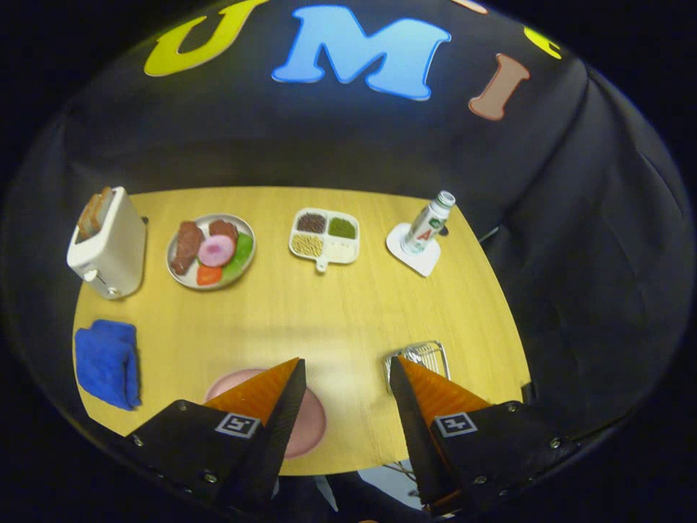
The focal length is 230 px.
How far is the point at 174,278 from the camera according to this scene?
0.404 metres

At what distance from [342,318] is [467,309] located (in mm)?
322

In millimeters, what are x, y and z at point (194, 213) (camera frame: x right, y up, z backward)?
(-422, 150, -525)

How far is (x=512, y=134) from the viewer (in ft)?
1.564

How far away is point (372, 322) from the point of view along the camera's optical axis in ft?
1.485

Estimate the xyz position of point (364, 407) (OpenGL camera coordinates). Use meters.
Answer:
(0.027, -0.293, -0.331)

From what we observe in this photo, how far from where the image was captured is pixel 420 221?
52.2 centimetres

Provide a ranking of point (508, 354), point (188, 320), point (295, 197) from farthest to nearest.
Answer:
point (295, 197) → point (508, 354) → point (188, 320)

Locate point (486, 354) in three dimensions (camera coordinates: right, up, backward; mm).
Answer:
(326, -252, -443)

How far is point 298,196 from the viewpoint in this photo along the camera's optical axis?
628 millimetres

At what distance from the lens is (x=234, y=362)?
33.2 centimetres

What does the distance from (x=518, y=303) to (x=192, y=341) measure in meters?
0.974

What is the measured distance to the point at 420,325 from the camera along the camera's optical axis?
1.540 ft

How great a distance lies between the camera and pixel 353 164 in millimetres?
578

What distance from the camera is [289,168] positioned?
55.8 centimetres

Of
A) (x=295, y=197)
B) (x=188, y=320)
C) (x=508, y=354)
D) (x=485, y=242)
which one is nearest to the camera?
(x=188, y=320)

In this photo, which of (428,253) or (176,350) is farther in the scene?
(428,253)

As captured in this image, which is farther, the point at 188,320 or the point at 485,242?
the point at 485,242

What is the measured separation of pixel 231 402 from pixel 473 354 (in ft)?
1.709

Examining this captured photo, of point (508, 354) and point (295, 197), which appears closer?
point (508, 354)

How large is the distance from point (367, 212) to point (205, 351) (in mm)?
567

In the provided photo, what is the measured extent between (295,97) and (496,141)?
582mm

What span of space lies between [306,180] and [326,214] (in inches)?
5.26
